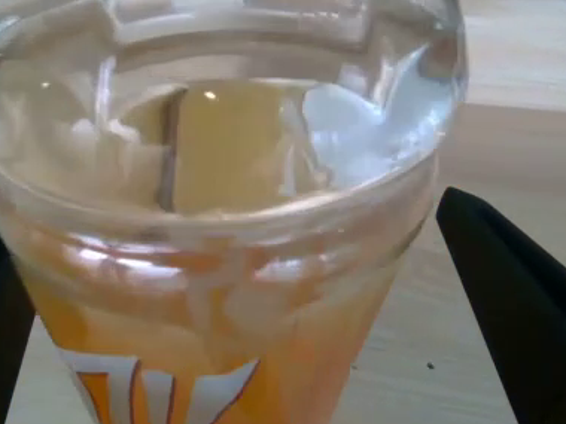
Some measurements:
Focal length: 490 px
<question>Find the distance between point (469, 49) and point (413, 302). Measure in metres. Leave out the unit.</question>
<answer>0.254</answer>
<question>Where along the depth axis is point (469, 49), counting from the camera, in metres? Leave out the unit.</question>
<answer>0.427</answer>
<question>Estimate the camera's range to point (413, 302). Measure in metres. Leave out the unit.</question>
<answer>0.270</answer>
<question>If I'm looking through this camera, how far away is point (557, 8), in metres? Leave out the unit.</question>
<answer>0.399</answer>
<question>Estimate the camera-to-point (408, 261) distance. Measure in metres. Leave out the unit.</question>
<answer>0.291</answer>
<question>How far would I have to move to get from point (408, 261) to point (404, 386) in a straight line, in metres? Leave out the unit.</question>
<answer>0.081</answer>
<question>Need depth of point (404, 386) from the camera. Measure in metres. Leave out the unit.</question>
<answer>0.230</answer>
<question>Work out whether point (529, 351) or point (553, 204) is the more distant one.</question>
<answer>point (553, 204)</answer>
